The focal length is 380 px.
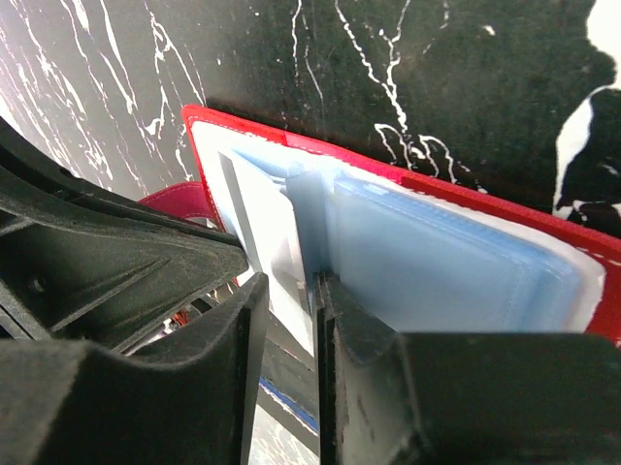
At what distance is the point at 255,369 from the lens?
0.11m

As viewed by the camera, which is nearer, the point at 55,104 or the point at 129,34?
the point at 129,34

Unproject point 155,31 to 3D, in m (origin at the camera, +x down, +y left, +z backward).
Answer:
(-0.081, 0.061, -0.149)

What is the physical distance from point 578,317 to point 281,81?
0.10 metres

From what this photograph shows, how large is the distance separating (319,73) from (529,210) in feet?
0.21

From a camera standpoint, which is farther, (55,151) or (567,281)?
(55,151)

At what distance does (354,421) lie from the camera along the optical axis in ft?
0.20

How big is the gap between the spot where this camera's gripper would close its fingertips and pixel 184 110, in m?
0.08

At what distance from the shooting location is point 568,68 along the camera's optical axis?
0.07 m

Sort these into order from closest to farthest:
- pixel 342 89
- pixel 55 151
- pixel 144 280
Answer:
pixel 342 89 < pixel 144 280 < pixel 55 151

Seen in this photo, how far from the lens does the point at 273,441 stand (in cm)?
39.8

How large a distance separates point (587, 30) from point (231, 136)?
0.10 meters

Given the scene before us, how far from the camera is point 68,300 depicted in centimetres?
14.8

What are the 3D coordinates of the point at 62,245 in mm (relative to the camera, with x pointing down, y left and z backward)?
(3, 92, -140)

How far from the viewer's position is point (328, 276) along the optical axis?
0.14 metres

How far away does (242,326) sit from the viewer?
0.300 feet

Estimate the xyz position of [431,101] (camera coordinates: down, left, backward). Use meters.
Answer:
(-0.031, -0.027, -0.087)

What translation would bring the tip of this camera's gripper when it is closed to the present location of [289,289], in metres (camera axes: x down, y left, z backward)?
(0.005, 0.001, -0.006)

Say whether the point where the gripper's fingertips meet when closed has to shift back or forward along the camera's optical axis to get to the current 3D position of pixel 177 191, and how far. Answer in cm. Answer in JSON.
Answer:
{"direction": "forward", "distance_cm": 3.4}

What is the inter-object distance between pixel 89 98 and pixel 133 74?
81 mm

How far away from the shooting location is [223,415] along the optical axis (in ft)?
0.22

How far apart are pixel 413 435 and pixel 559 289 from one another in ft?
0.19

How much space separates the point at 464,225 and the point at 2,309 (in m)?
0.15

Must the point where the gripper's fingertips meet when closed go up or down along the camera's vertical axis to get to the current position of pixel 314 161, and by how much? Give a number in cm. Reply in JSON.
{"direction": "up", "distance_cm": 3.9}

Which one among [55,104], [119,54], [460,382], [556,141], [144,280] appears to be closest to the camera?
[460,382]

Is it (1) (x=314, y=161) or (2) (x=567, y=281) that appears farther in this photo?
(1) (x=314, y=161)

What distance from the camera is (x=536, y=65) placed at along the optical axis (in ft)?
0.23
